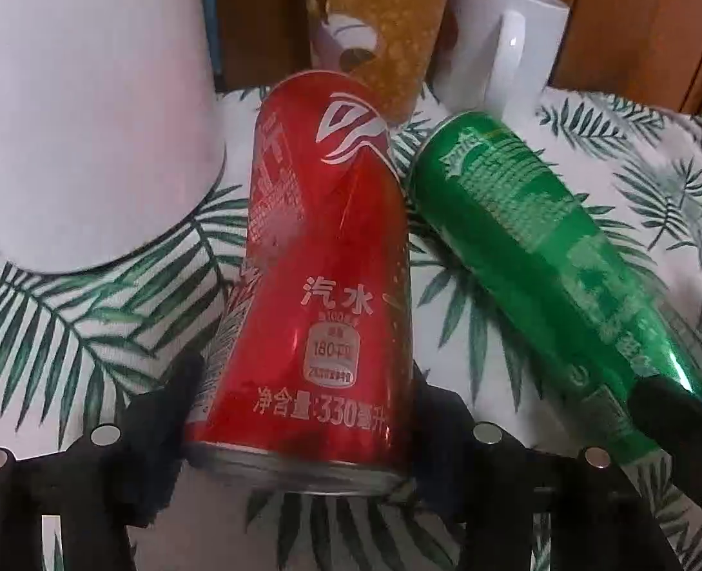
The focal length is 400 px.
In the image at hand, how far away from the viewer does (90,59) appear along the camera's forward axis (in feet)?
0.292

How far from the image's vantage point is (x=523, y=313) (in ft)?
0.432

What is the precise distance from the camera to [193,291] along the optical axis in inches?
5.75

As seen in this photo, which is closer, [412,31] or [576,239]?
[576,239]

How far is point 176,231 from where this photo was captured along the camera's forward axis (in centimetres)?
16.1

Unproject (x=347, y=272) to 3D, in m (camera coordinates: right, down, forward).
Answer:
(-0.001, -0.003, 0.097)

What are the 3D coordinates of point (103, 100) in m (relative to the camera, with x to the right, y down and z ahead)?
(-0.079, -0.061, 0.102)

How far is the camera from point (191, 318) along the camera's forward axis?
140 mm

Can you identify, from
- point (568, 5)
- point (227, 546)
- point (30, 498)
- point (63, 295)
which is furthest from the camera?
point (568, 5)

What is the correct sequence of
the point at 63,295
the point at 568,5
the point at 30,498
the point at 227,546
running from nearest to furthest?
the point at 30,498
the point at 227,546
the point at 63,295
the point at 568,5

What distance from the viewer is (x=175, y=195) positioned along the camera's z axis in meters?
0.151

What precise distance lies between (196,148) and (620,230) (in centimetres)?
23.8

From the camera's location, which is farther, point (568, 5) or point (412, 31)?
point (568, 5)

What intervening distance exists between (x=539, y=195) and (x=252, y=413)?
113 millimetres

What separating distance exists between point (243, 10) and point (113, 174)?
0.496 ft

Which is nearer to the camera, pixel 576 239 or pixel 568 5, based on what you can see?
pixel 576 239

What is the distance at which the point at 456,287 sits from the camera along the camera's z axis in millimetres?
163

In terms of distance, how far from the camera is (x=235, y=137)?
0.672ft

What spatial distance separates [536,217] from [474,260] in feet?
0.097

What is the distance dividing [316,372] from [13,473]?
0.232 ft

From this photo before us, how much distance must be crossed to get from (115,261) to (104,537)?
5.13 inches

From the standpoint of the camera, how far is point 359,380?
0.278 feet

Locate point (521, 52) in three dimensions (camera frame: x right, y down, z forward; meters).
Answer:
(0.097, -0.122, 0.174)
